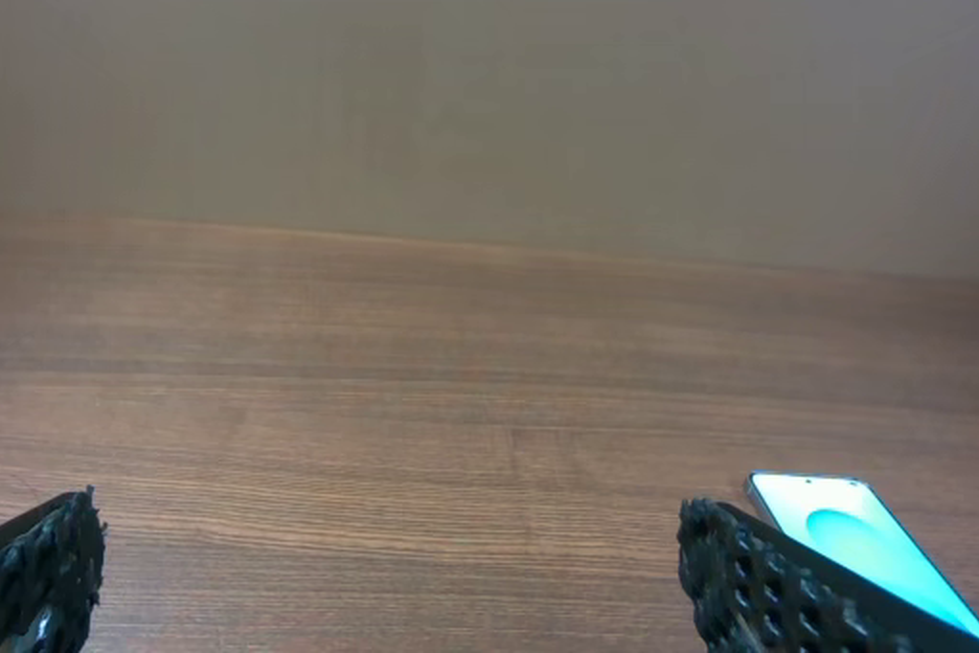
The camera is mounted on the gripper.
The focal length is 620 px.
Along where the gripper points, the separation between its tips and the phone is 18 cm.
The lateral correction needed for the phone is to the right.
